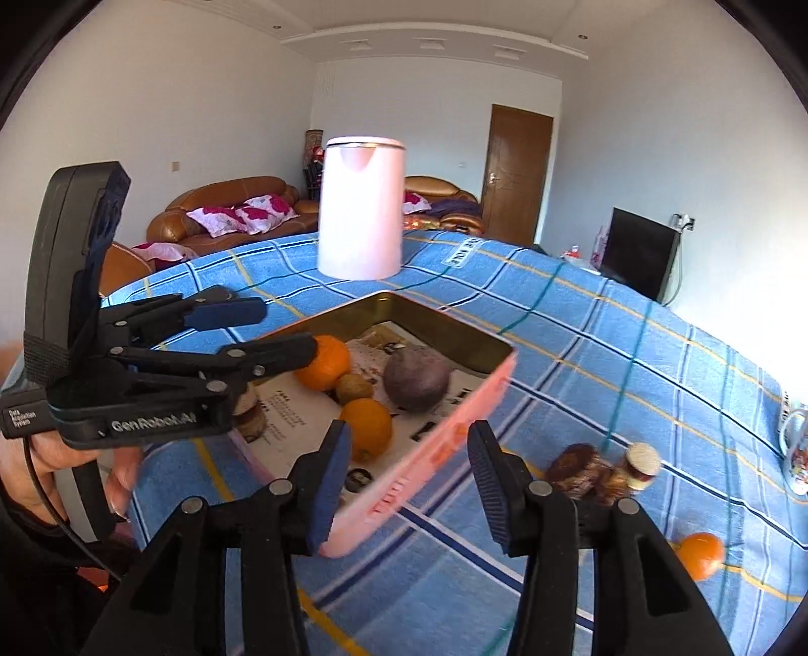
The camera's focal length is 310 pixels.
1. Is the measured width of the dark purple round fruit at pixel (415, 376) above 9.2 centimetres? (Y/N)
N
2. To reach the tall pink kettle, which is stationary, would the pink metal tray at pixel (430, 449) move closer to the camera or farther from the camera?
farther
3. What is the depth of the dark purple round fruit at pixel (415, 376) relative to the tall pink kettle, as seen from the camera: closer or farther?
closer
